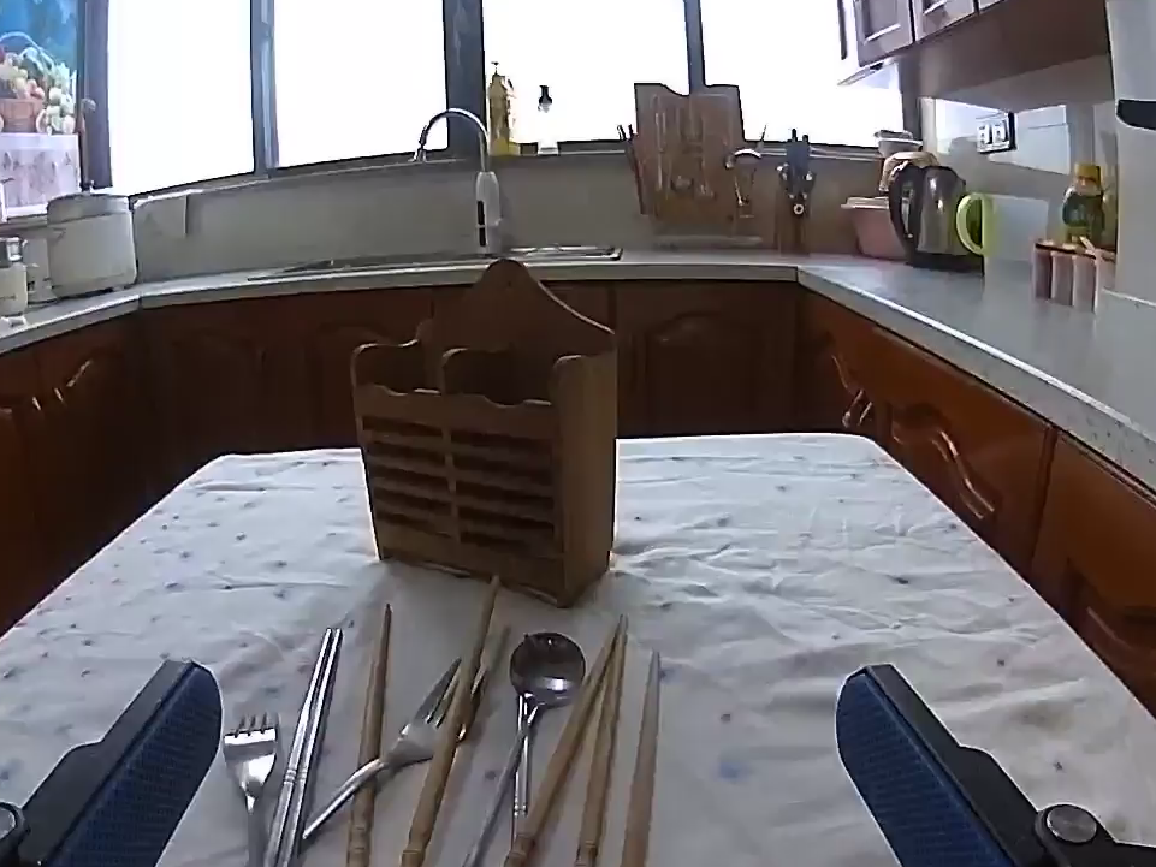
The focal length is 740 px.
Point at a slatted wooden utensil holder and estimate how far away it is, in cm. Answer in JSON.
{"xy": [485, 427], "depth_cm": 40.5}
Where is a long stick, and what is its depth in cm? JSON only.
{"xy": [532, 829], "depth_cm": 25.0}
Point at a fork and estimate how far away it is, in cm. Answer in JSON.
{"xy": [411, 742], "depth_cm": 30.2}
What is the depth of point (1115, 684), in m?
0.276
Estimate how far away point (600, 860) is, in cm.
23.8
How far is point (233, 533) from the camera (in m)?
0.524
